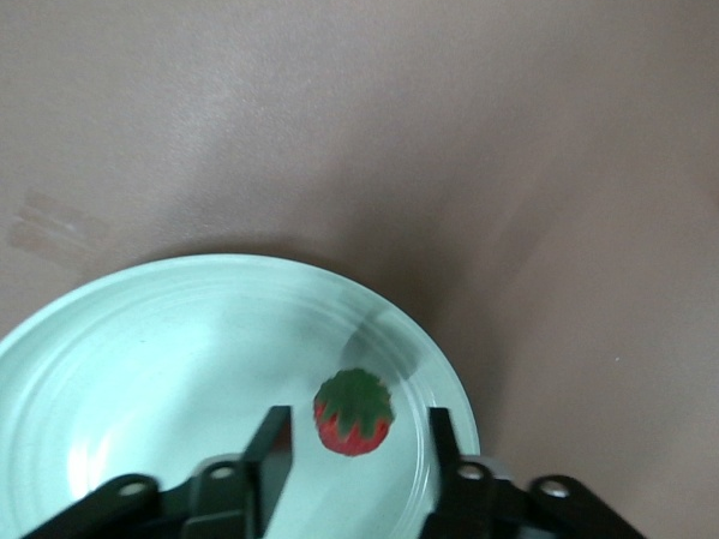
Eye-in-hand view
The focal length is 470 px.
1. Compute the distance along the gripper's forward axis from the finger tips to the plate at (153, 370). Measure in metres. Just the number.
0.020
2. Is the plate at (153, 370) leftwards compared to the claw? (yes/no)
yes
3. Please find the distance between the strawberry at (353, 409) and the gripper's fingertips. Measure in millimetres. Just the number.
8
